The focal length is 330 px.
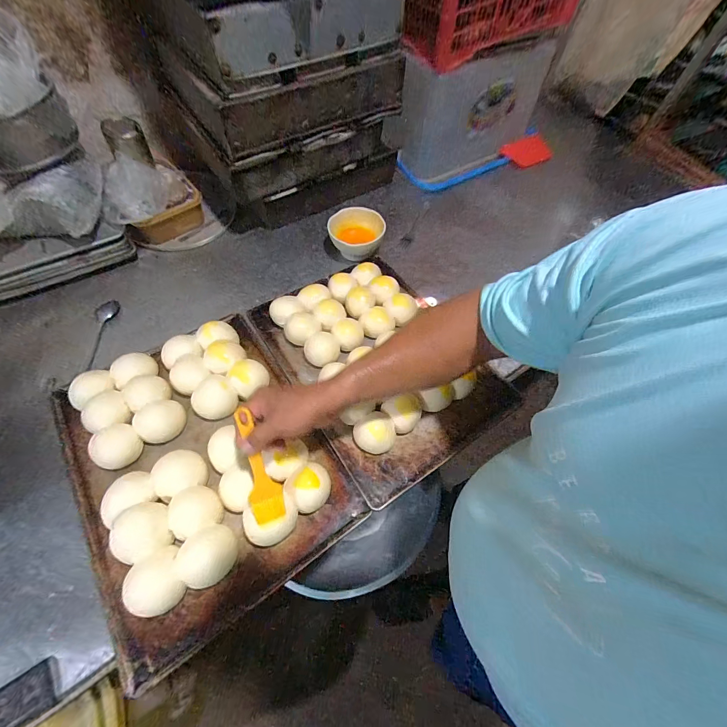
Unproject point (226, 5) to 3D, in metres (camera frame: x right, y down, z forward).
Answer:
(-0.194, -0.506, 0.469)

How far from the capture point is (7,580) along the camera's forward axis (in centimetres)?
41.6

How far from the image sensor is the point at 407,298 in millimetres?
665

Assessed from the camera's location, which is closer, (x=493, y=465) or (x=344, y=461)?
(x=493, y=465)

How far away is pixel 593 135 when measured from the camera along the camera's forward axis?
1.06 metres

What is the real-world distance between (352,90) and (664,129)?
1188mm

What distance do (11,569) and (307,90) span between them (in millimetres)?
834

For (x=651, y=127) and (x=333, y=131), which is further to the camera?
(x=651, y=127)

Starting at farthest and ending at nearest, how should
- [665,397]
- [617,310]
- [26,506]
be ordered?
[26,506] > [617,310] > [665,397]

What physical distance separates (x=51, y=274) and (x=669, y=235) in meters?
0.92

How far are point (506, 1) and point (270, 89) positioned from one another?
1.952 feet

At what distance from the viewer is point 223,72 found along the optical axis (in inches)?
19.76

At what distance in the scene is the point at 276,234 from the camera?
2.646 feet

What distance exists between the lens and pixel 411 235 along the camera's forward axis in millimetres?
836

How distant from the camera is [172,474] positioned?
459mm

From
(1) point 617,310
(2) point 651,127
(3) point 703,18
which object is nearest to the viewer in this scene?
(1) point 617,310

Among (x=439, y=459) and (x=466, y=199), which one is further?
(x=466, y=199)

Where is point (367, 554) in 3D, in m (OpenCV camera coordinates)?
(0.010, 0.461, 0.804)

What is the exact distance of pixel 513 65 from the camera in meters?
0.88

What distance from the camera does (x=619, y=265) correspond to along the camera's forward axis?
236 millimetres

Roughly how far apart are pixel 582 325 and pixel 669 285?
6.3 centimetres

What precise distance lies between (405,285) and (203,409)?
1.558 feet

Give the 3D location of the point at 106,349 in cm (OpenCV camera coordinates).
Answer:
(-47.7, -2.7, 61.6)
